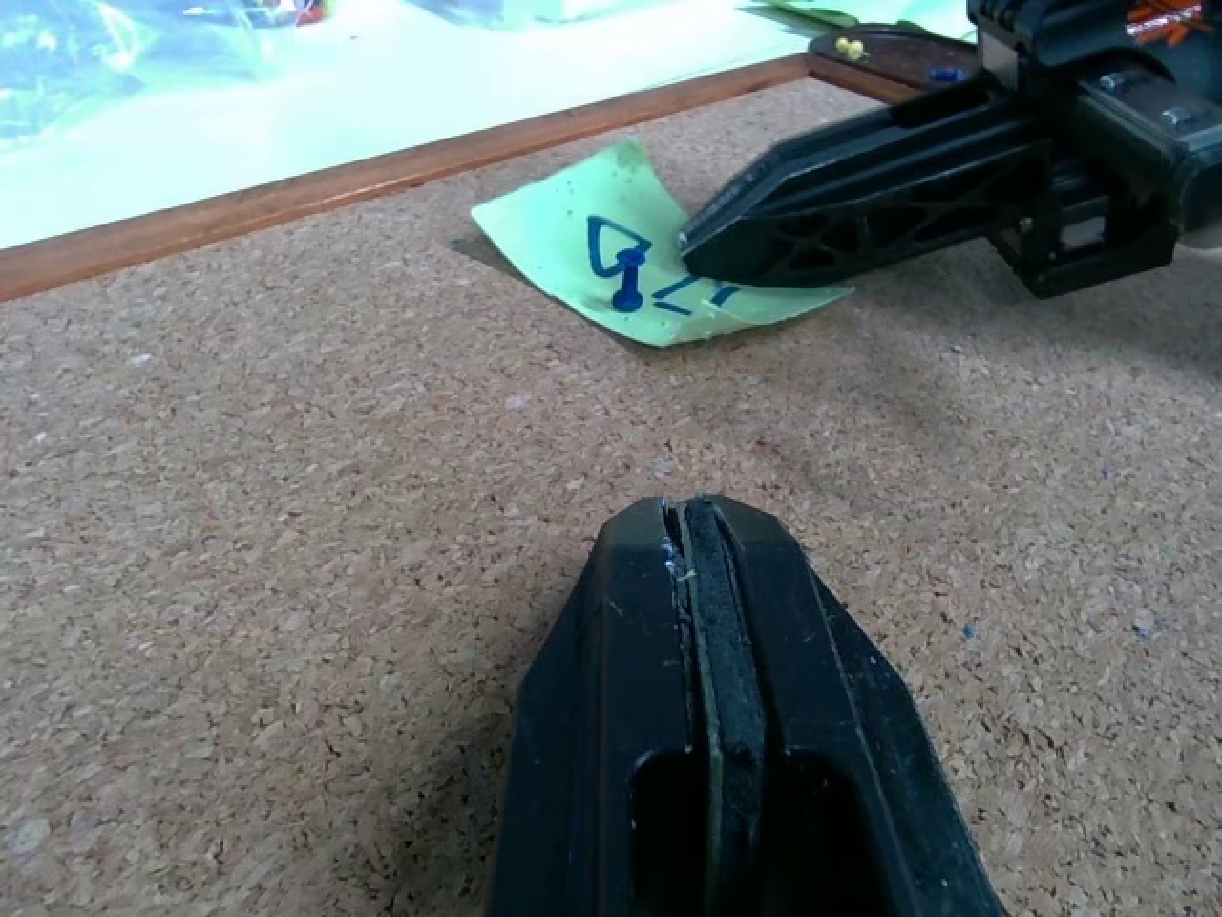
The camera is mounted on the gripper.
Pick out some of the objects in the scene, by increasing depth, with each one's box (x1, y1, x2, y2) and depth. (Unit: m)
- cork board: [0, 134, 1222, 917], 0.117 m
- blue push pin: [611, 248, 645, 313], 0.166 m
- green sticky note: [472, 139, 852, 348], 0.186 m

